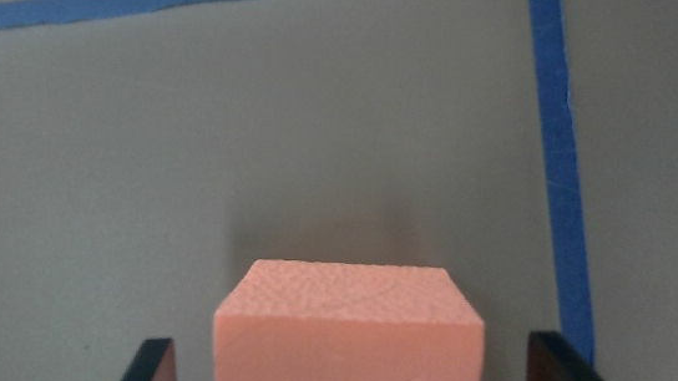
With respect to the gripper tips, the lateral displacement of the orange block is 6 millimetres to the left.
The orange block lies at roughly 121 millimetres from the camera.
